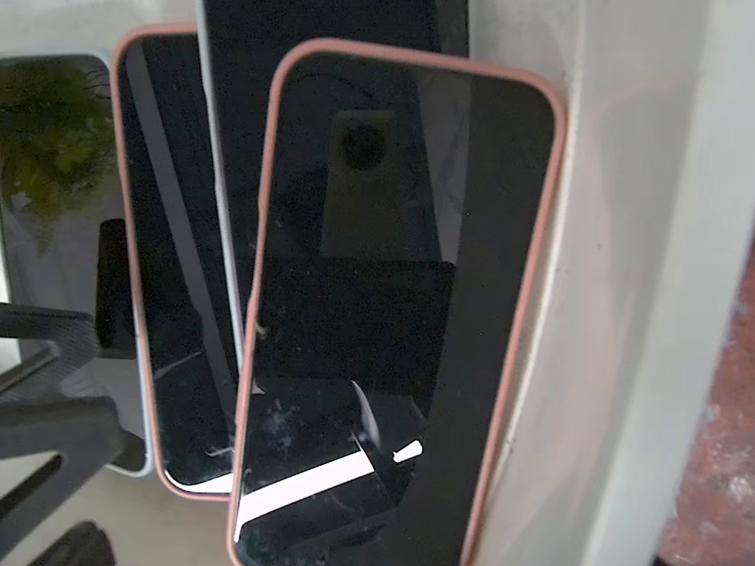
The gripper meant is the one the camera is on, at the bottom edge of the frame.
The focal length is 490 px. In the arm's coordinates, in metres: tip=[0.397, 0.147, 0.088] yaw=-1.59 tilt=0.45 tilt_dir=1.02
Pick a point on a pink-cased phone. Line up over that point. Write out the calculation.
Pink-cased phone: at (318, 46)
Spot straight below the gripper: (412, 417)
Gap right in the picture ≈ -0.026 m
Gap up in the picture ≈ 0.091 m
Picture right, in the arm's axes = (cos(yaw), sin(yaw)) = (cos(-1.59), sin(-1.59)) = (-0.019, -1.000)
Picture up, in the arm's axes = (-sin(yaw), cos(yaw)) = (1.000, -0.019)
Move = gap right × picture right + gap up × picture up = -0.026 × (-0.019, -1.000) + 0.091 × (1.000, -0.019) = (0.091, 0.024) m
Target = tip + move = (0.397, 0.147) + (0.091, 0.024) = (0.488, 0.171) m
Length of the move = √(0.091² + 0.024²) = 0.094 m
Lined up already (within 0.02 m)? 0.094 ≥ 0.02, so no
